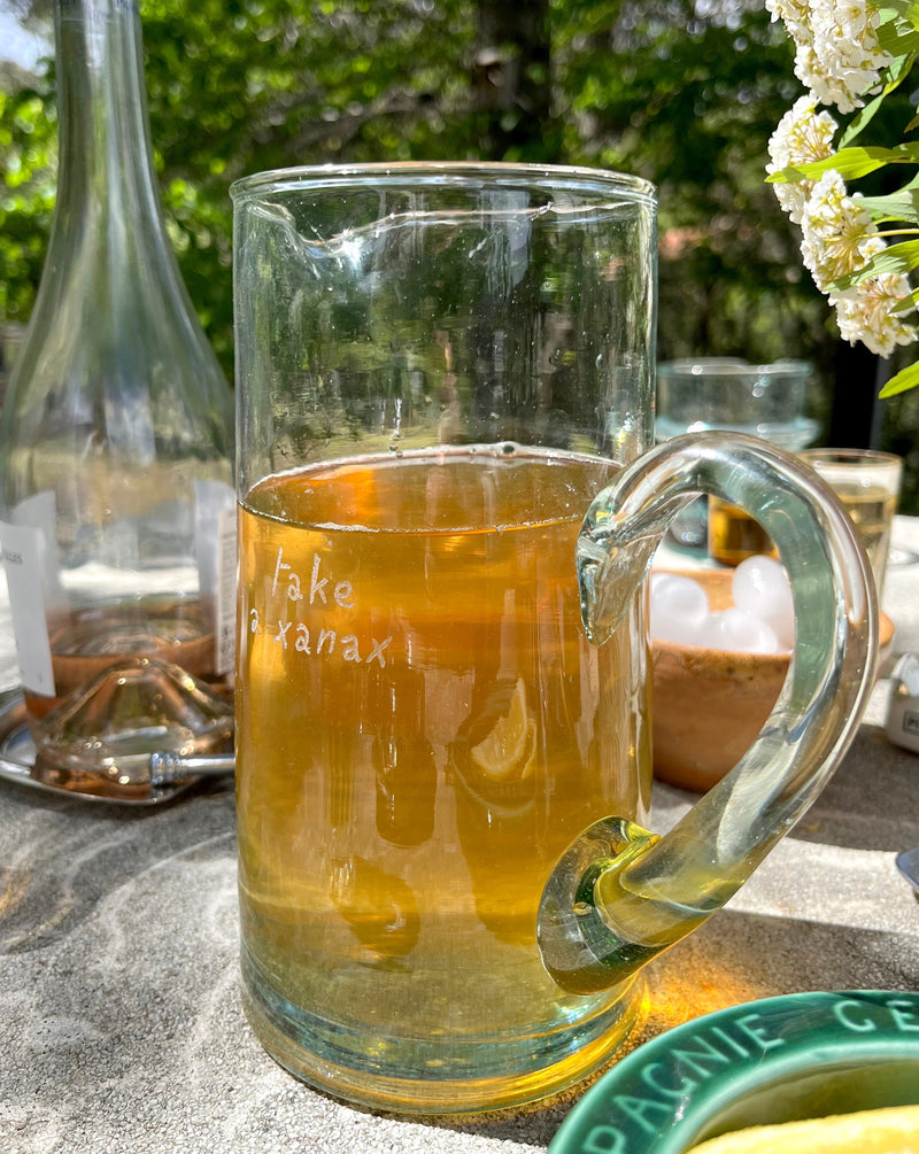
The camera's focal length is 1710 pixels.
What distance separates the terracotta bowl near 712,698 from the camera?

516mm

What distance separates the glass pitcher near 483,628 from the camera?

378mm

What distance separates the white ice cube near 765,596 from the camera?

561mm

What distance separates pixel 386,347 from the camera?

385mm

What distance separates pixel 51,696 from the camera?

547mm

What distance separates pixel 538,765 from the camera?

382mm

